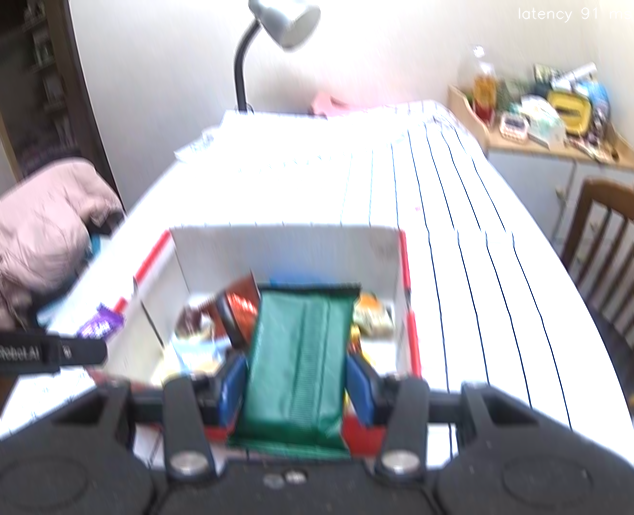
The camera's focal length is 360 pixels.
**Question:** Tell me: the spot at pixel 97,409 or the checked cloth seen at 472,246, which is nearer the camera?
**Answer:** The closer one is the spot at pixel 97,409.

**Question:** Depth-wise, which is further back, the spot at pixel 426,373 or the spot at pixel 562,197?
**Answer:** The spot at pixel 562,197, it's more distant.

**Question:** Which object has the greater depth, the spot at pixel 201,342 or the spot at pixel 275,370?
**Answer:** I think the spot at pixel 201,342.

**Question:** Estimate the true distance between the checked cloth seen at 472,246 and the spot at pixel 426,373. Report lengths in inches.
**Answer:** 9.7 inches or so.

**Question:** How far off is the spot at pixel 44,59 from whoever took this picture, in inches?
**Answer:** That's 77.6 inches.

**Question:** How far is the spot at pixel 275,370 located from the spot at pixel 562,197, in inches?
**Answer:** I get 40.5 inches.

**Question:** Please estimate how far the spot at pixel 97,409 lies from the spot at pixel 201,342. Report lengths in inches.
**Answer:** Straight line: 11.4 inches.

